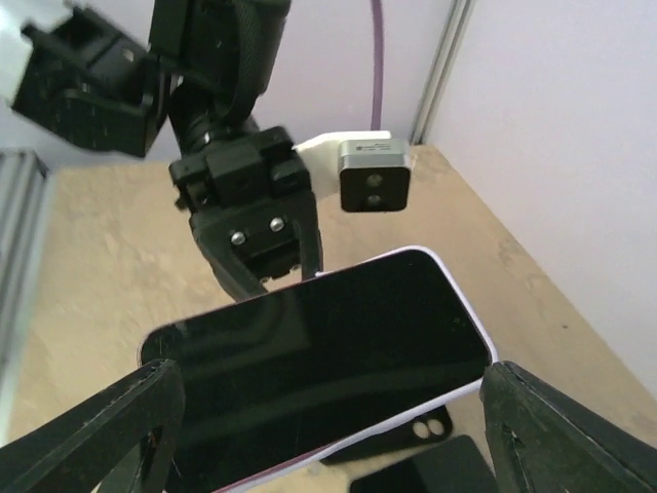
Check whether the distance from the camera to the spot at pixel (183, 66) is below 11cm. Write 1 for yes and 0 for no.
0
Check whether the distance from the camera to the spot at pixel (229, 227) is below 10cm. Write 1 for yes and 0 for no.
0
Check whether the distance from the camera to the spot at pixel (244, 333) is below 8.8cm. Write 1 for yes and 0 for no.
0
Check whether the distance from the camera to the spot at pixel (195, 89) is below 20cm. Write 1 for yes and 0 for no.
0
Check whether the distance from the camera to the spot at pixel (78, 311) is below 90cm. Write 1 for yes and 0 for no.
1
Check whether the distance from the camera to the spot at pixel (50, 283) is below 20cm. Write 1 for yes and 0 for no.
0
